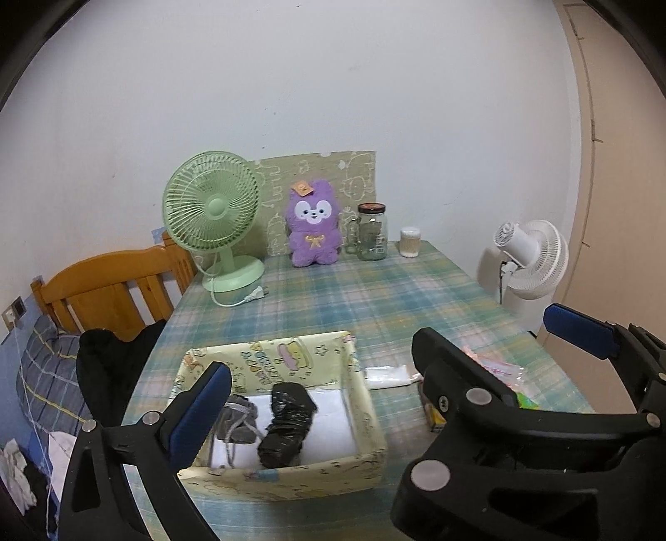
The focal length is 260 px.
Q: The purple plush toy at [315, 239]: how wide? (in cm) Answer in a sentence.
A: The purple plush toy at [315, 239] has a width of 12.8 centimetres.
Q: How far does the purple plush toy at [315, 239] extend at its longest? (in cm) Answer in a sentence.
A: Based on the photo, the length of the purple plush toy at [315, 239] is estimated at 18.1 centimetres.
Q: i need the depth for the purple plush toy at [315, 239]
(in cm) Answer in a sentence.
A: From the viewpoint of this photo, the purple plush toy at [315, 239] is 62.2 centimetres away.
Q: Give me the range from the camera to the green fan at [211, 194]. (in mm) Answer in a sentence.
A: Along the camera's viewing axis, the green fan at [211, 194] is 431 millimetres out.
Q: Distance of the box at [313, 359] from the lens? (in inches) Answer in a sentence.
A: Measured from the camera, the box at [313, 359] is 11.3 inches away.
